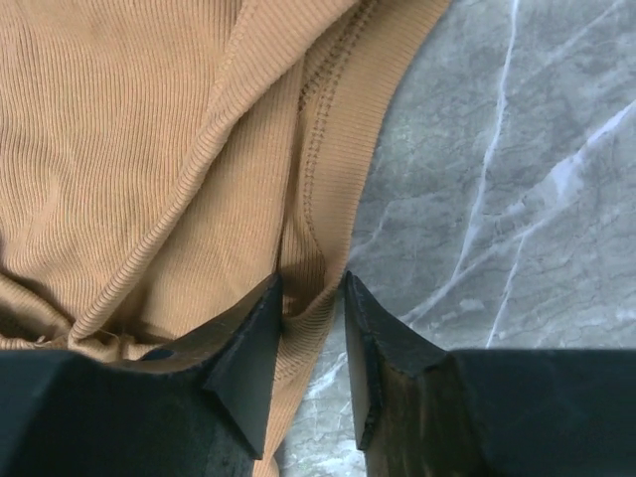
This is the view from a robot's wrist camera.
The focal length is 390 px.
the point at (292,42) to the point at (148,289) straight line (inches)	4.1
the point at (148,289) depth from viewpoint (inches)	5.9
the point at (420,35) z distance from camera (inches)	4.7
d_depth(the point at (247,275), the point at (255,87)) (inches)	1.3
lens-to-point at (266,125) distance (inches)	5.0
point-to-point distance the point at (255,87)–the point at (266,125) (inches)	0.6
